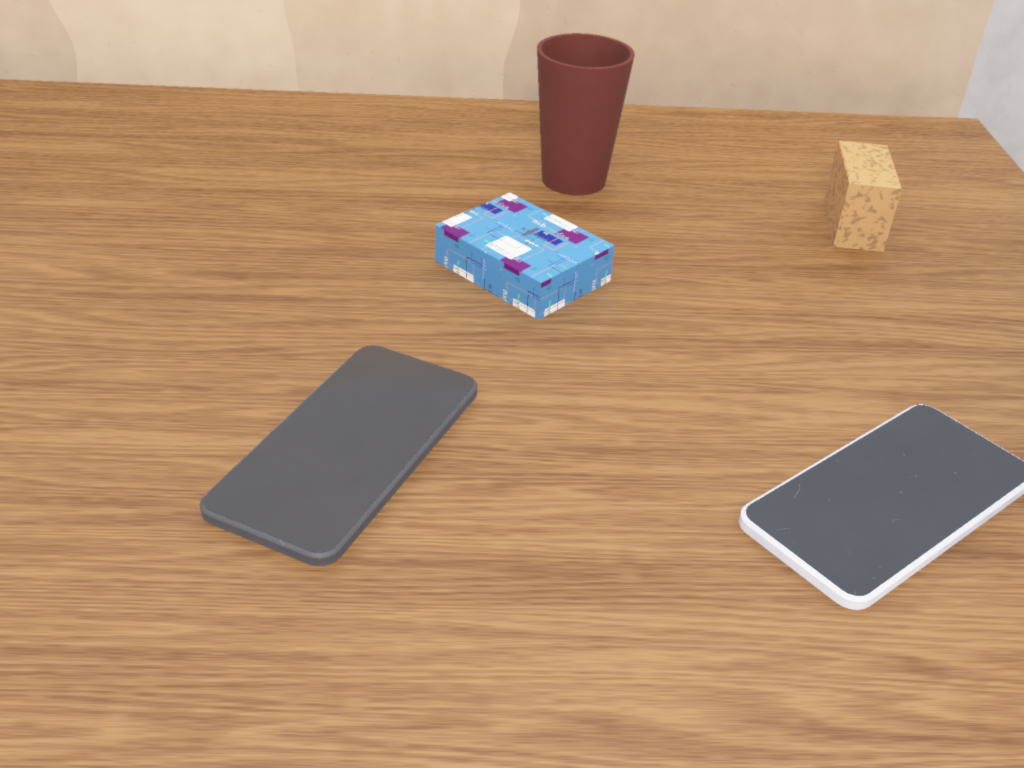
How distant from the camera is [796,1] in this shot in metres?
0.946

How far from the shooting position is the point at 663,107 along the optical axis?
932 mm

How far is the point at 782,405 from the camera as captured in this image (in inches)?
23.99

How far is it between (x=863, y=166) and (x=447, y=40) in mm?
393

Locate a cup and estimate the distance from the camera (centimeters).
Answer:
[580, 108], 74.9 centimeters

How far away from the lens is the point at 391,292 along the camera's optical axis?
681 millimetres

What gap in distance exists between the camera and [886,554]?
0.509 m

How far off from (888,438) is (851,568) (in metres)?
0.103

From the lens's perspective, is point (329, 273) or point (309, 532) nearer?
point (309, 532)

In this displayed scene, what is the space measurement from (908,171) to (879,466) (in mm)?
381

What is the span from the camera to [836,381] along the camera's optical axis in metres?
0.630

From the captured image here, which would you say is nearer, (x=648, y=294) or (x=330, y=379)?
(x=330, y=379)

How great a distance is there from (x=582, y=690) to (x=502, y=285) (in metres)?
0.292

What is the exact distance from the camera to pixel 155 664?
1.474 ft

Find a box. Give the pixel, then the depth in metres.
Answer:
(523, 254), 0.671 metres

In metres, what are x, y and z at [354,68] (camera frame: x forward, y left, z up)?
(0.973, 0.138, 0.277)

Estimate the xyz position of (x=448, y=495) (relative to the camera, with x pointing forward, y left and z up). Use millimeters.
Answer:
(538, 31, -54)

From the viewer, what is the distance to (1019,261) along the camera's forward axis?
2.467 feet

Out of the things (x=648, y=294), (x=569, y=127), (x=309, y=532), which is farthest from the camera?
(x=569, y=127)
